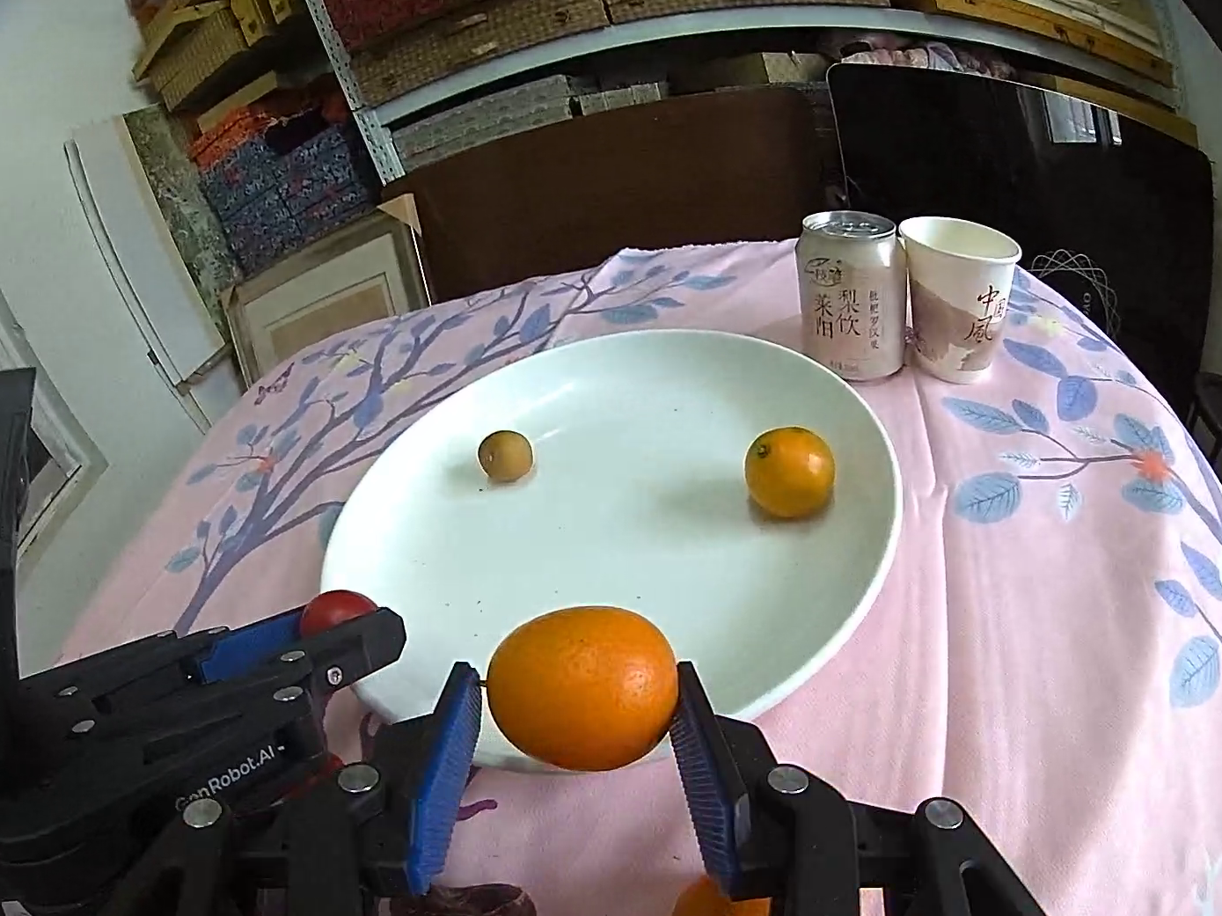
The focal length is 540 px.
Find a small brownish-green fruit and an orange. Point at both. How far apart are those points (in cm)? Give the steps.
Small brownish-green fruit: pixel (506, 454), depth ≈ 26.9 cm
Orange: pixel (579, 685), depth ≈ 10.0 cm
Offset across the image ≈ 7.9 cm
Depth offset = 26.9 - 10.0 = 16.9 cm
Distance = sqrt(offset across the image^2 + depth offset^2) = sqrt(7.9^2 + 16.9^2) = 18.7 cm
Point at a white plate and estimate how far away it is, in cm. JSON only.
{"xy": [632, 509], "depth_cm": 24.7}
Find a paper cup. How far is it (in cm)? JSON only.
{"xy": [960, 263], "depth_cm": 19.3}
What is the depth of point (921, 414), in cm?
24.1
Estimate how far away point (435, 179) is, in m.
0.931
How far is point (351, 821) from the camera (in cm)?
6.5
